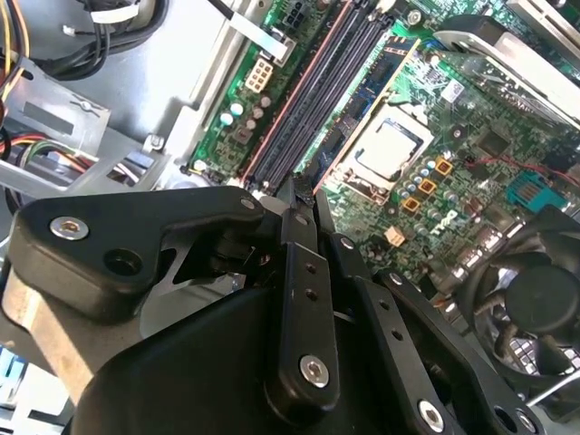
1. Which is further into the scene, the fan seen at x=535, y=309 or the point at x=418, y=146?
the point at x=418, y=146
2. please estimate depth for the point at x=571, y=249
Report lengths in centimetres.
about 21.0 cm
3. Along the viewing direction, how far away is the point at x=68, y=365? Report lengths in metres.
about 0.062 m
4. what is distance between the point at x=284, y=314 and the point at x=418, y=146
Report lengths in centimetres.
about 22.0 cm
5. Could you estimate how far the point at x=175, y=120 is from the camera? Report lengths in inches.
about 10.4 in
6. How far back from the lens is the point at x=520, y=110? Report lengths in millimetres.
about 227 mm
